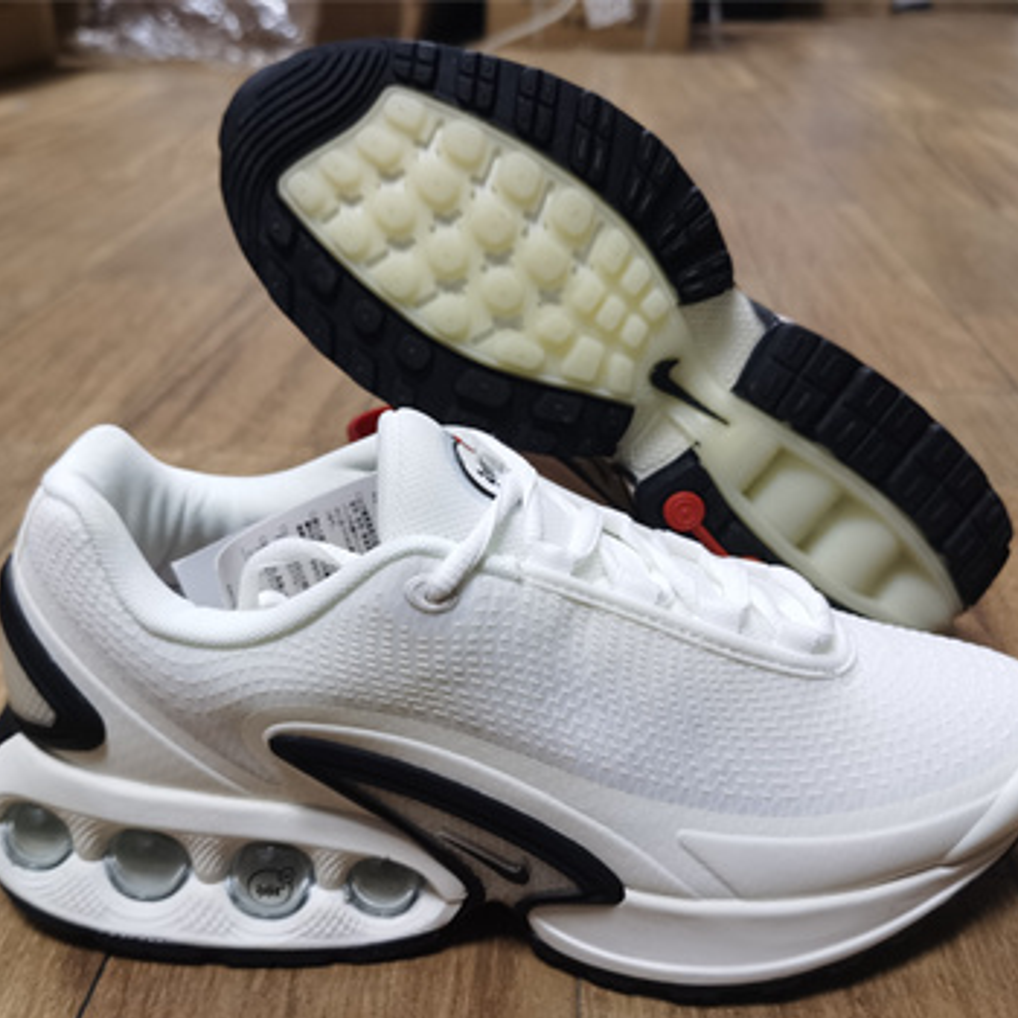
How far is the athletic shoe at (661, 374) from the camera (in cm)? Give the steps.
Edges: (217, 145), (1006, 509)
True span across the view ≈ 31.2 cm
Apparent span = sqrt((1006 - 217)^2 + (509 - 145)^2) = 869 px
Focal length ≈ 1130 px
Distance = focal length * true span / apparent span = 1130 * 31.2 / 869 = 40.6 cm
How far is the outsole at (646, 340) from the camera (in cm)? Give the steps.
Edges: (217, 145), (1006, 509)
True span across the view ≈ 31.2 cm
Apparent span = sqrt((1006 - 217)^2 + (509 - 145)^2) = 869 px
Distance = focal length * true span / apparent span = 1130 * 31.2 / 869 = 40.6 cm
